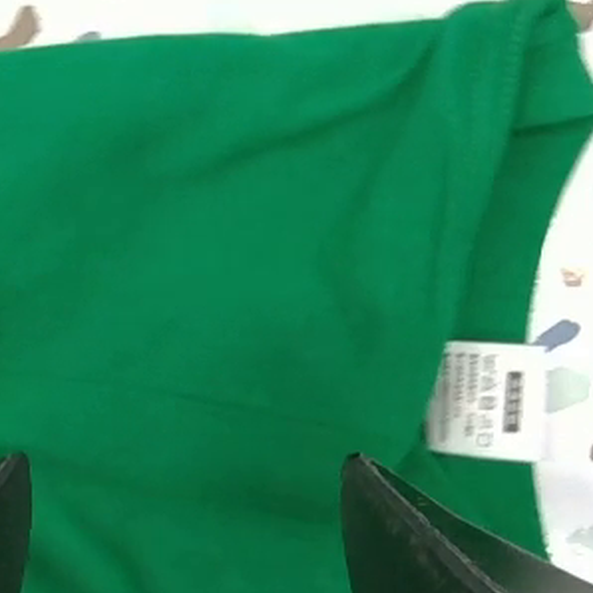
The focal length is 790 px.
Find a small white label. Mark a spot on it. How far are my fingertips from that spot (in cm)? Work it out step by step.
Where the fingertips would meet: pixel (183, 476), depth ≈ 14.9 cm
Small white label: pixel (490, 400), depth ≈ 21.4 cm
Forward = object depth − fingertip depth = 21.4 − 14.9 = 6.5 cm
Right of the fingertips ≈ 8.3 cm
Down from the fingertips ≈ -1.3 cm
Total distance = √(forward² + right² + down²) = √(6.5² + 8.3² + (-1.3)²) = 10.6 cm
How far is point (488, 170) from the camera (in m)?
0.195
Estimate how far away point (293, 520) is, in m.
0.220
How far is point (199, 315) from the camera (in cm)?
21.9
